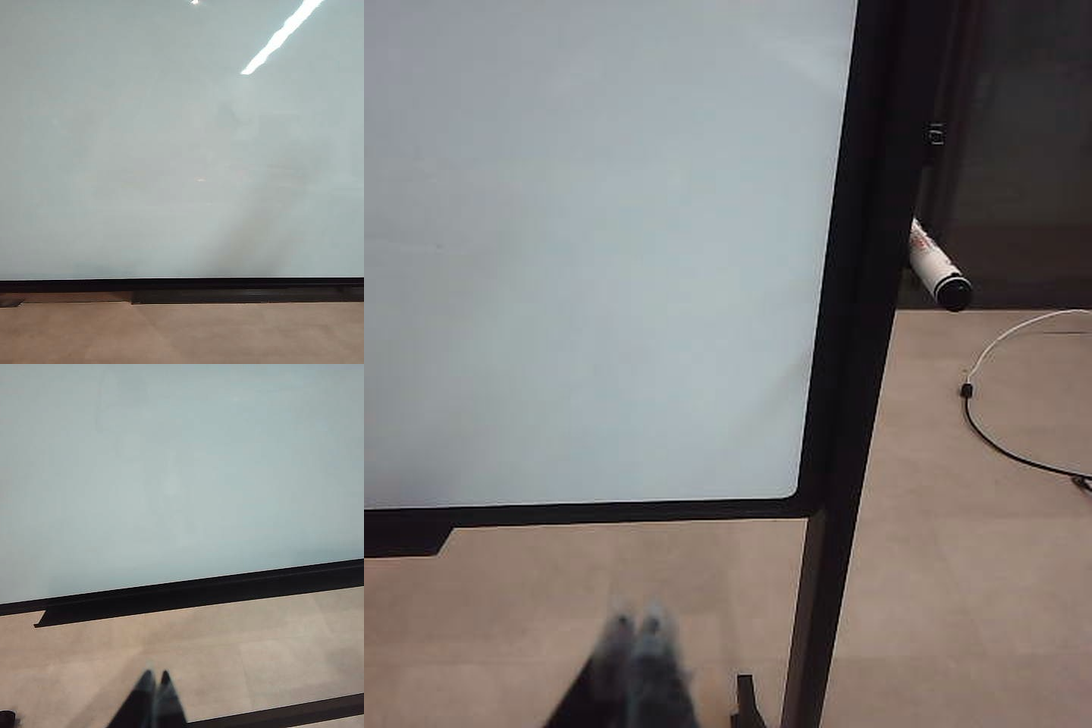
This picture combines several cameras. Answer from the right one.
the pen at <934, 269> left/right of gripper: right
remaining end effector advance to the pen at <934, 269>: 23.0 cm
